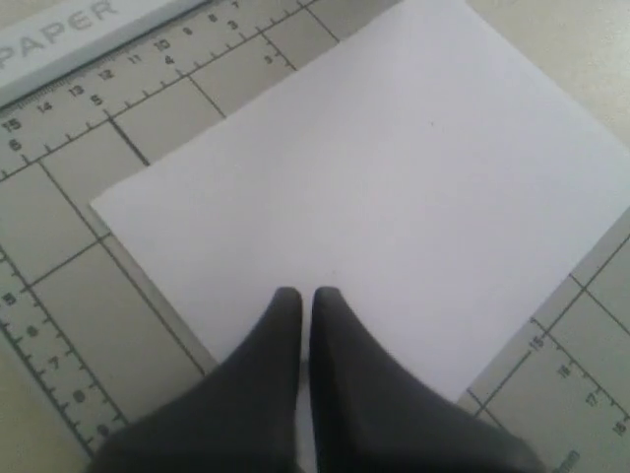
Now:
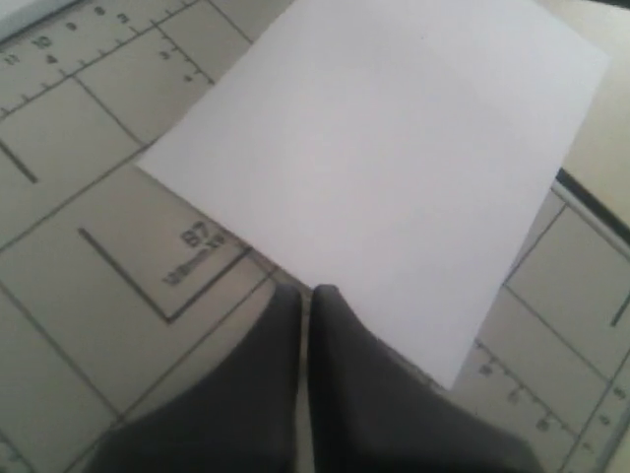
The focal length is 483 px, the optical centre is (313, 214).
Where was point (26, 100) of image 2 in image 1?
[146, 95]
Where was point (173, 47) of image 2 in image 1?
[276, 52]
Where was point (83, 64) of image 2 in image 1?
[196, 65]
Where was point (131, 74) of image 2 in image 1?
[238, 75]
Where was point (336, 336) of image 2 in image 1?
on the gripper
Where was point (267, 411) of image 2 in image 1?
on the gripper
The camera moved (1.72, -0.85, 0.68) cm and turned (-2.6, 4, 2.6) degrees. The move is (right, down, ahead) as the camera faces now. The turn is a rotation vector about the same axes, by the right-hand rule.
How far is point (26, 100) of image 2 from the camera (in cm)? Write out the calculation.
In image 1: (146, 95)
Lens distortion: small
Without the rotation = (146, 95) rotated by (2.6, -4, -2.6) degrees = (99, 77)
Disparity in x = 99 - 26 = 73 px
Pixels from centre = 99 - 313 = -214 px
Depth = (focal length * move right - pixels from centre * move ahead) / disparity = (483 * 1.72 - (-214) * 0.68) / 73 = (830.76 - (-145.52)) / 73 = 976.28 / 73 = 13.4 cm
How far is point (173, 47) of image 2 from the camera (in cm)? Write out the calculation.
In image 1: (276, 52)
Lens distortion: small
Without the rotation = (276, 52) rotated by (2.6, -4, -2.6) degrees = (233, 28)
Disparity in x = 233 - 173 = 60 px
Pixels from centre = 233 - 313 = -80 px
Depth = (focal length * move right - pixels from centre * move ahead) / disparity = (483 * 1.72 - (-80) * 0.68) / 60 = (830.76 - (-54.4)) / 60 = 885.16 / 60 = 14.8 cm
